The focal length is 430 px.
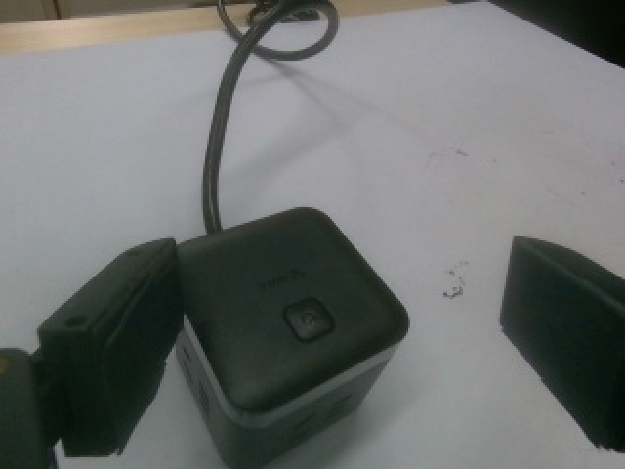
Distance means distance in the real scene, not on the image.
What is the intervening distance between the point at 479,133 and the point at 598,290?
28.0 centimetres

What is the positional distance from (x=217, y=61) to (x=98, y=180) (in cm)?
15.9

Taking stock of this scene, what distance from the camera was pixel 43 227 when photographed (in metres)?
0.196

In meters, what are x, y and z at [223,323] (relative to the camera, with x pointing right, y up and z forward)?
(-0.024, -0.024, 0.113)

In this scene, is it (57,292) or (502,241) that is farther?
(502,241)

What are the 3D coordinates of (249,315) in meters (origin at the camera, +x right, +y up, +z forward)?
(-0.017, -0.022, 0.116)

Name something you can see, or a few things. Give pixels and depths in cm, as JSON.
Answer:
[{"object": "cube", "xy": [293, 323], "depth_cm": 11.6}]

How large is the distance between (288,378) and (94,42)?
0.344 metres

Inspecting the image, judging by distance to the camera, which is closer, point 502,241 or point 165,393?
point 165,393

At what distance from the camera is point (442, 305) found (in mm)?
208

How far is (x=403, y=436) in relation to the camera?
161 mm

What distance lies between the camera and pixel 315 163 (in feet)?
0.873

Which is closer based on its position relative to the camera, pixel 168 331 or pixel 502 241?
pixel 168 331

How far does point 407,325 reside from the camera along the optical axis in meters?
0.126

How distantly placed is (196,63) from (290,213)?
23.0 cm

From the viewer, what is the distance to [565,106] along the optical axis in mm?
390

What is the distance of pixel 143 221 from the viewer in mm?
209

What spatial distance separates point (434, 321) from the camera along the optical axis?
0.656 ft
